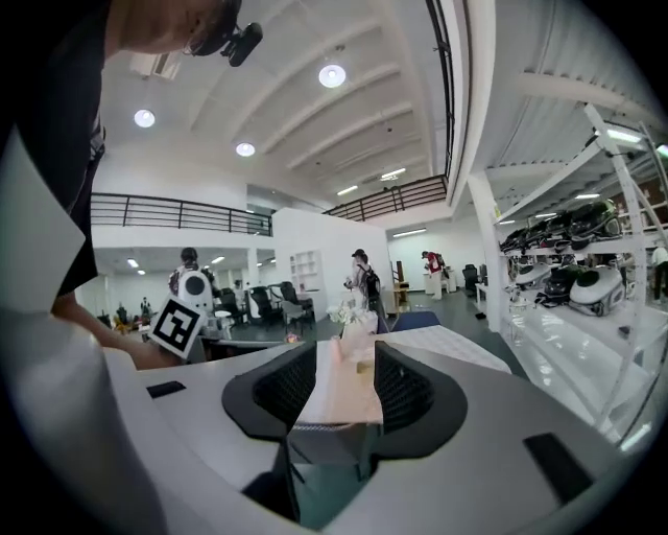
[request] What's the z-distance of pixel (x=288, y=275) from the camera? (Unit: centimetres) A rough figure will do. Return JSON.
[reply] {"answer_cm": 492}
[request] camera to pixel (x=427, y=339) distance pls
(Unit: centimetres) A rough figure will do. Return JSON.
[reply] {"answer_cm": 85}
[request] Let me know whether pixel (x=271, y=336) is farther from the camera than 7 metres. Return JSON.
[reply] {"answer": false}
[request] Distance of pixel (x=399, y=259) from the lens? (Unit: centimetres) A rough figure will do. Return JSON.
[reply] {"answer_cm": 568}
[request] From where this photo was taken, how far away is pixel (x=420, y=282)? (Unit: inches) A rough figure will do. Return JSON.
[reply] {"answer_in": 210}
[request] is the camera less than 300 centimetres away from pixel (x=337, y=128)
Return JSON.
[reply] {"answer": false}
